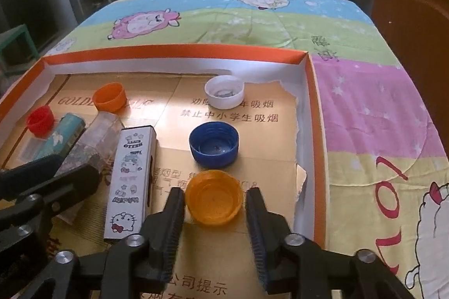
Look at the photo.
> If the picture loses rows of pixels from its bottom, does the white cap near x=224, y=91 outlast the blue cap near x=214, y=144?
yes
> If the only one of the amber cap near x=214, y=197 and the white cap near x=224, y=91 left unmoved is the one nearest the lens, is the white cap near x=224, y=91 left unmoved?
no
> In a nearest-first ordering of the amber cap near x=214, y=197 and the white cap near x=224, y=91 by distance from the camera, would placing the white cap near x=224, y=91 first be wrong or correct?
wrong
